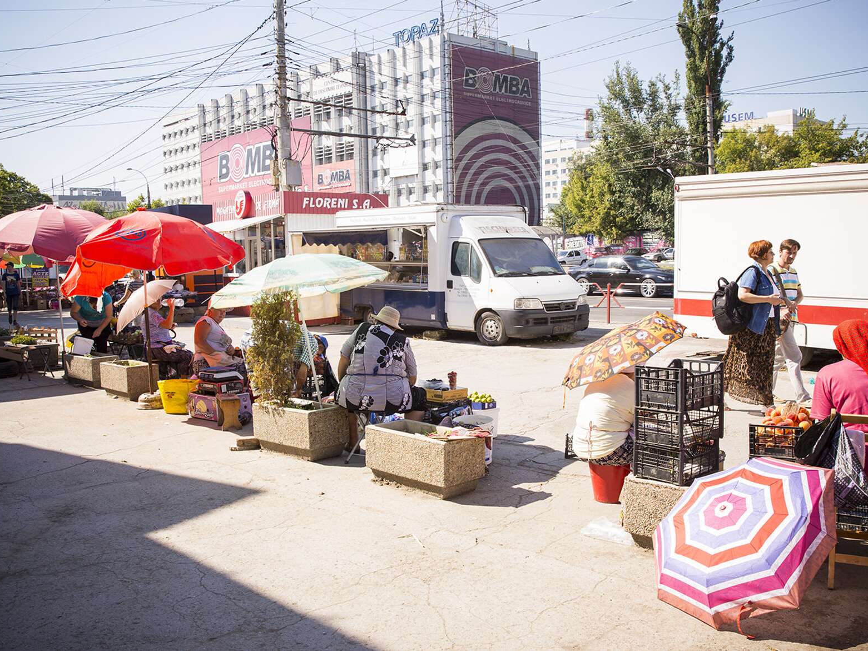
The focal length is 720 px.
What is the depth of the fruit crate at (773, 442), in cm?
447.3
